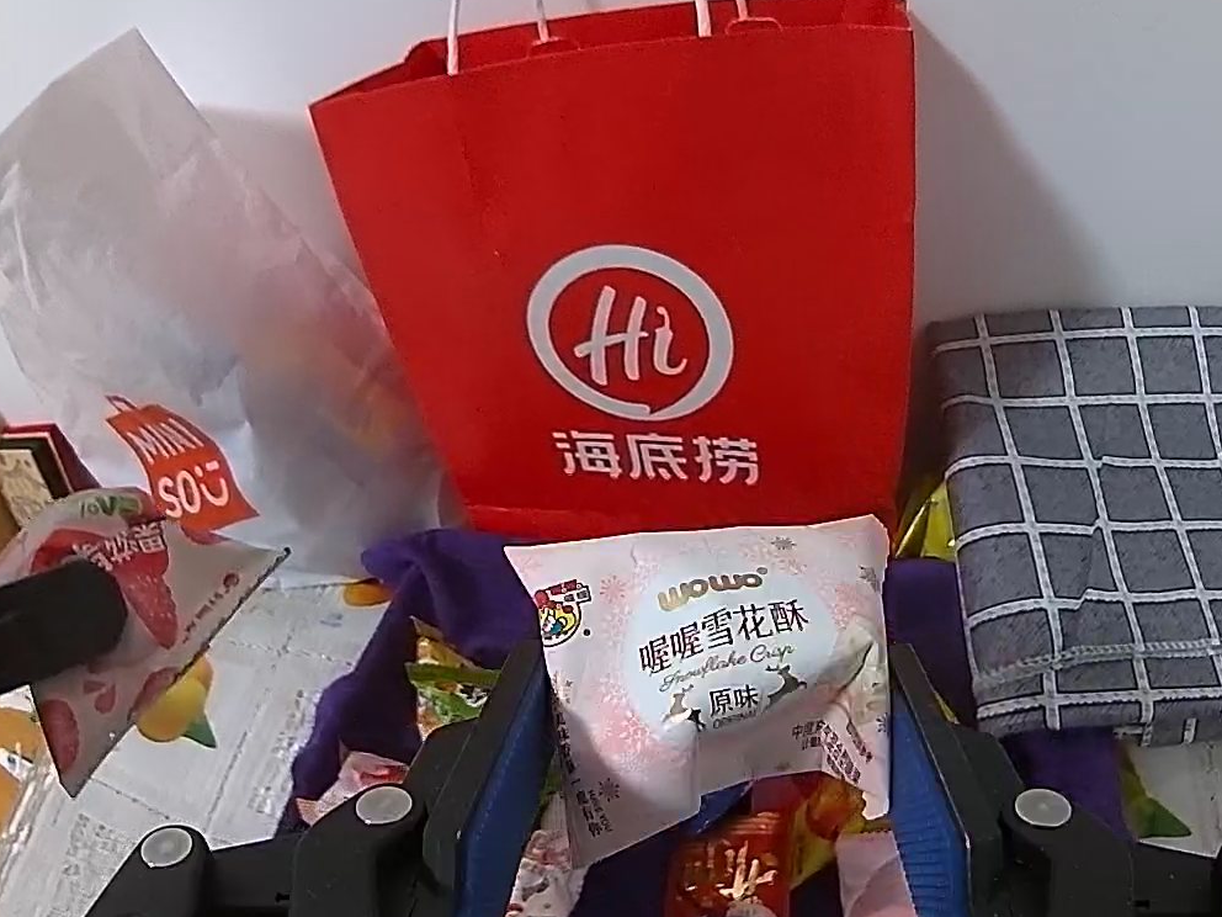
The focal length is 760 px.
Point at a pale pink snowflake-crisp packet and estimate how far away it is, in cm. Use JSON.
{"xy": [712, 677], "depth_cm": 10.2}
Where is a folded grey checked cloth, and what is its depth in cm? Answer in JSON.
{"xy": [1193, 492], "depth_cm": 32.6}
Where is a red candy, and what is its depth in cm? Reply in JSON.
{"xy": [731, 880], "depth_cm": 24.2}
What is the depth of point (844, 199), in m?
0.249
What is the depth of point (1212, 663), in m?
0.269
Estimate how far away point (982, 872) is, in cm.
7.0
